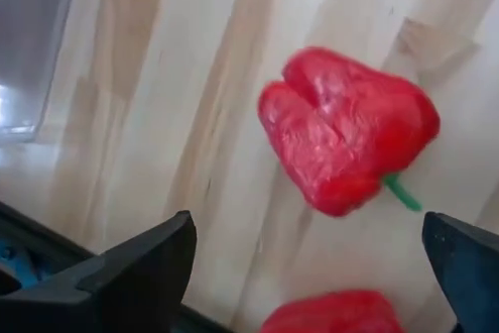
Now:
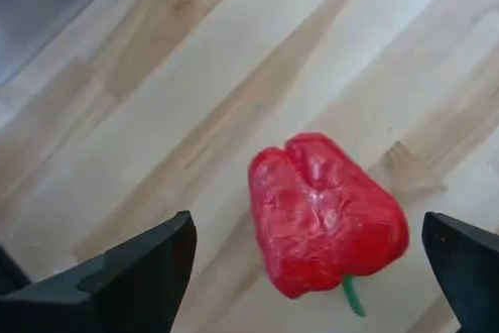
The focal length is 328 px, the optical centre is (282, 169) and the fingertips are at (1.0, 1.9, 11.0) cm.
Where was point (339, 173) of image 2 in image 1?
[339, 77]
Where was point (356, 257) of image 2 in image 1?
[384, 155]
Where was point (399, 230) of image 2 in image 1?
[422, 112]
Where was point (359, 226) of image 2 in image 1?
[376, 123]
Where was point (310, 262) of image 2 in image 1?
[341, 177]
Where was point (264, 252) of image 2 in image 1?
[298, 184]
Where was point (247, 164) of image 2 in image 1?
[255, 107]
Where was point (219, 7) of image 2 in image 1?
out of view
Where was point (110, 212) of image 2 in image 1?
[167, 198]
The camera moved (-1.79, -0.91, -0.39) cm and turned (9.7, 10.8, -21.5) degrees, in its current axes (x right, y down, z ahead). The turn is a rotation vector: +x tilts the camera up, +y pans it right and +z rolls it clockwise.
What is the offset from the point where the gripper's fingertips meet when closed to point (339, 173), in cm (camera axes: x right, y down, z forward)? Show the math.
Match in image 1: (339, 77)
Lens distortion: small
With the camera's turn undone = (339, 77) rotated by (-9.7, -10.8, 21.5) degrees = (295, 149)
Shift in x = 295 − 339 = -44 px
Pixels from centre = 295 − 282 = 13 px
Depth = (focal length × move right − pixels from centre × move ahead) ÷ shift = (328 × (-1.79) − 13 × (-0.39)) ÷ (-44) = (-587.12 − (-5.07)) ÷ (-44) = -582.05 ÷ (-44) = 13.2 cm
Right of the camera = (x − centre x) × depth ÷ focal length = (339 − 282) × 13.2 ÷ 328 = 2.3 cm
Down from the camera = (y − centre y) × depth ÷ focal length = (173 − 169) × 13.2 ÷ 328 = 0.2 cm
Offset = (right, down, depth) − fingertips = (2.3, 0.2, 13.2) − (1.0, 1.9, 11.0) = (1.3, -1.7, 2.2) cm
Between the fingers? no
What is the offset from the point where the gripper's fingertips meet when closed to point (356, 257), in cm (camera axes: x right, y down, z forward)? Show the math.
Match in image 1: (384, 155)
Lens distortion: small
With the camera's turn undone = (384, 155) rotated by (-9.7, -10.8, 21.5) degrees = (309, 235)
Shift in x = 309 − 356 = -47 px
Pixels from centre = 309 − 282 = 27 px
Depth = (focal length × move right − pixels from centre × move ahead) ÷ shift = (328 × (-1.79) − 27 × (-0.39)) ÷ (-47) = (-587.12 − (-10.53)) ÷ (-47) = -576.59 ÷ (-47) = 12.3 cm
Right of the camera = (x − centre x) × depth ÷ focal length = (356 − 282) × 12.3 ÷ 328 = 2.8 cm
Down from the camera = (y − centre y) × depth ÷ focal length = (257 − 169) × 12.3 ÷ 328 = 3.3 cm
Offset = (right, down, depth) − fingertips = (2.8, 3.3, 12.3) − (1.0, 1.9, 11.0) = (1.8, 1.4, 1.3) cm
Between the fingers? no
